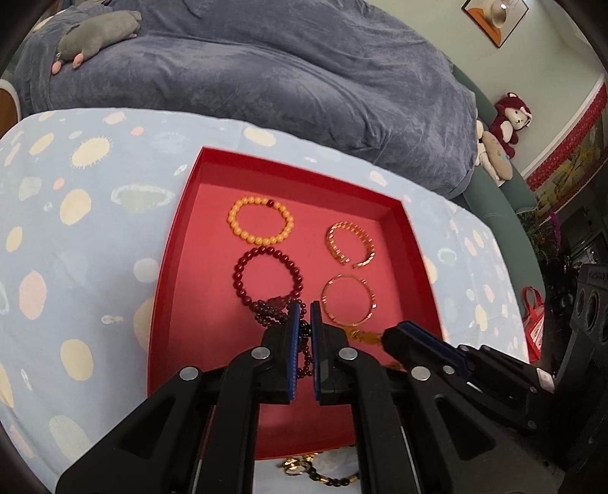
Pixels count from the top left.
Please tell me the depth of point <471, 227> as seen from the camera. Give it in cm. Depth: 47.4 cm.
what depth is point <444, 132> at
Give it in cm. I'd say 90.7 cm.
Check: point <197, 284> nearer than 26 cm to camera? yes
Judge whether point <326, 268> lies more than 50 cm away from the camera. no
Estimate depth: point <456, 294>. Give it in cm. Roughly 30.8 cm from the viewpoint.
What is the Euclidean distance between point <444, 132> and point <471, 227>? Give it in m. That's roughly 0.733 m.
